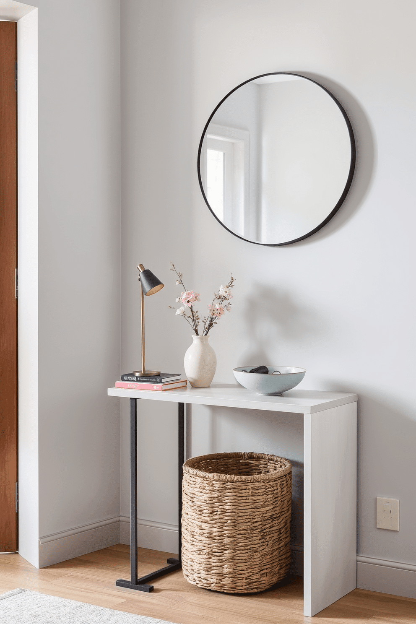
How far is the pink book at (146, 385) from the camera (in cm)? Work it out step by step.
Opposite edges: (114, 386), (186, 385)
Actual size ≈ 25.8 cm
Apparent size = sqrt((186 - 114)^2 + (386 - 385)^2) = 72 px
Focal length ≈ 690 px
Depth = focal length * actual size / apparent size = 690 * 25.8 / 72 = 247.2 cm
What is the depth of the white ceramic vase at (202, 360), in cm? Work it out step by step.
Opposite edges: (200, 335), (200, 387)
Actual size ≈ 19.0 cm
Apparent size = 387 - 335 = 52 px
Depth = focal length * actual size / apparent size = 690 * 19.0 / 52 = 252.1 cm
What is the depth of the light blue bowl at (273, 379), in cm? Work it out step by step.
Opposite edges: (233, 373), (305, 373)
Actual size ≈ 23.8 cm
Apparent size = 305 - 233 = 72 px
Depth = focal length * actual size / apparent size = 690 * 23.8 / 72 = 228.1 cm
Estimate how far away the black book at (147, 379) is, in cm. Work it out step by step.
Opposite edges: (120, 377), (180, 378)
Actual size ≈ 21.6 cm
Apparent size = sqrt((180 - 120)^2 + (378 - 377)^2) = 60 px
Depth = focal length * actual size / apparent size = 690 * 21.6 / 60 = 248.4 cm
